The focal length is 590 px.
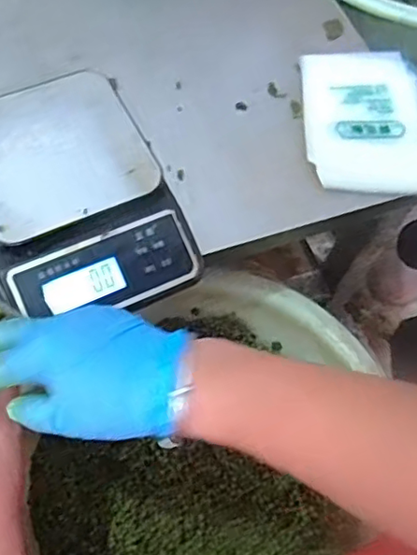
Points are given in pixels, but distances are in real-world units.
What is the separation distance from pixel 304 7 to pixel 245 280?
0.31 meters

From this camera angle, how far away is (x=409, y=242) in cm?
87.5

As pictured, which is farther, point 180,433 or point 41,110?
point 41,110

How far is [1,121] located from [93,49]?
174 millimetres

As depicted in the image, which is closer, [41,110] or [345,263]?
[41,110]

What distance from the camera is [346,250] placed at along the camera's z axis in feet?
2.28

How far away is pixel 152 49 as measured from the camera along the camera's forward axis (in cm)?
62.0

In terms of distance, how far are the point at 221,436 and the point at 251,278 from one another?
336 mm

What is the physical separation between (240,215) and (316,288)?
0.898 feet

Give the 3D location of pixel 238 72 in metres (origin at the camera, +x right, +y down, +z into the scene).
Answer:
(0.030, -0.211, 0.610)

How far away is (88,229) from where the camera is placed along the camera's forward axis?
0.46 meters

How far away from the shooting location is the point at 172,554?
51.5 cm

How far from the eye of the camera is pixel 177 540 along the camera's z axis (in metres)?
0.52

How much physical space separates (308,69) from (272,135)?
8.3cm

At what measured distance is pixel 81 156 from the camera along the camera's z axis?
1.561 feet

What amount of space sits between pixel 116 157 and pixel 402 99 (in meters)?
0.29

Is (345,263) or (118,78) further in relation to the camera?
(345,263)

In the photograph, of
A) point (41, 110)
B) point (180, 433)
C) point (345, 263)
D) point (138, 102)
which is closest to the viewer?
point (180, 433)

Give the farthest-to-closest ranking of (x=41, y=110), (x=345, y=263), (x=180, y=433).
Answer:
(x=345, y=263) → (x=41, y=110) → (x=180, y=433)

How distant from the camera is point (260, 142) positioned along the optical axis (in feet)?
1.86

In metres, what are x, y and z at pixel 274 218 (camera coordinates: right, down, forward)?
(0.057, -0.052, 0.525)

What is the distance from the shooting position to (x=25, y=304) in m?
0.44

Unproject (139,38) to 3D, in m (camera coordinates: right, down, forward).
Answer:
(-0.074, -0.253, 0.625)
